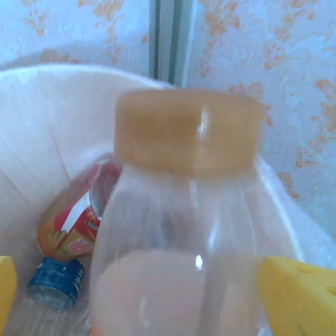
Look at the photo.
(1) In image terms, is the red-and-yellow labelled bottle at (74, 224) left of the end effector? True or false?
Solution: True.
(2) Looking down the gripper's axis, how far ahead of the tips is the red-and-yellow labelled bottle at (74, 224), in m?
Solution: 0.132m.
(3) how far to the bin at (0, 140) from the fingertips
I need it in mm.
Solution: 181mm.
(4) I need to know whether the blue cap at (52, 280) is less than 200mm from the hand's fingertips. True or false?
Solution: False.
